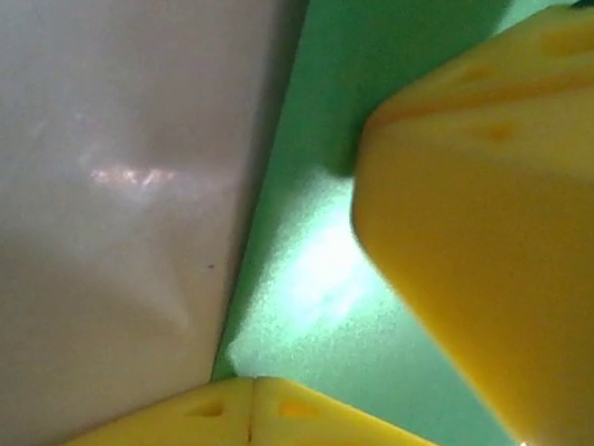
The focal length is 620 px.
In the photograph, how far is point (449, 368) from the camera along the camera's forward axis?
0.476 ft

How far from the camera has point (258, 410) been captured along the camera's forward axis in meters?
0.08

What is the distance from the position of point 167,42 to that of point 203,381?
0.156 feet

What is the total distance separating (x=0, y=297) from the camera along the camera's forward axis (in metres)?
0.06

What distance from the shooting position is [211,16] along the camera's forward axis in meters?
0.06

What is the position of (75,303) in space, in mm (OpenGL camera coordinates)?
(-24, -9, -65)

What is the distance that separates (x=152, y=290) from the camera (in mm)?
71

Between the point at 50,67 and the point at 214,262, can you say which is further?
the point at 214,262

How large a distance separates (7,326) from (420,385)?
9.8cm

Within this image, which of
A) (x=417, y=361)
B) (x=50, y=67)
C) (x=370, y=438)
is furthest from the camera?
(x=417, y=361)

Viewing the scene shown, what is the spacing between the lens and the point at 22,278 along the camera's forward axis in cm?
5.9

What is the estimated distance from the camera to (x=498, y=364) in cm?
6.5

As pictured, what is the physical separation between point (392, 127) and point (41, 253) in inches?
1.63

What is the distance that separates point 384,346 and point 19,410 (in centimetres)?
7.0

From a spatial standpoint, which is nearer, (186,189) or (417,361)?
(186,189)

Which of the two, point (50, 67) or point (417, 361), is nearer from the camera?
point (50, 67)

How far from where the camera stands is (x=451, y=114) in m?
0.07

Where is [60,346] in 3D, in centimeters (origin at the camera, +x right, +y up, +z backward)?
(-2.6, -1.4, -6.6)

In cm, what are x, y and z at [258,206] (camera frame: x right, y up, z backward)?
(-0.5, 0.2, -7.7)

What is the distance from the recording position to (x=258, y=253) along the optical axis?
81mm

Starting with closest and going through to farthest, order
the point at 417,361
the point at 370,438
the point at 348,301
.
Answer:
the point at 370,438 → the point at 348,301 → the point at 417,361

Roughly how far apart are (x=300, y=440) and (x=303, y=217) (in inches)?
1.11
